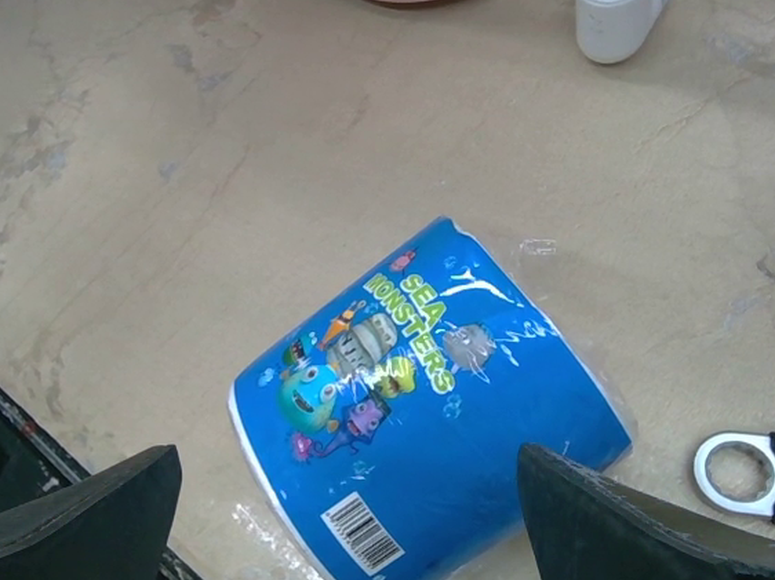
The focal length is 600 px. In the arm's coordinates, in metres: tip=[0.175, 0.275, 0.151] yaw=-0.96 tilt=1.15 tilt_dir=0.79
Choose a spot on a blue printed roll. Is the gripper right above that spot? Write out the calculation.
Blue printed roll: at (388, 407)
Where the gripper would land: (390, 467)
Error right in the picture ≈ 0.001 m
Error up in the picture ≈ 0.017 m
Picture right, in the arm's axes = (cos(yaw), sin(yaw)) = (cos(-0.96), sin(-0.96)) = (0.574, -0.819)
Picture up, in the arm's axes = (-sin(yaw), cos(yaw)) = (0.819, 0.574)
Move = error right × picture right + error up × picture up = 0.001 × (0.574, -0.819) + 0.017 × (0.819, 0.574) = (0.014, 0.009) m
Target = tip + move = (0.175, 0.275) + (0.014, 0.009) = (0.189, 0.284) m
Length of the move = √(0.014² + 0.009²) = 0.017 m
Lined up (within 0.02 m)? 0.017 < 0.02, so yes
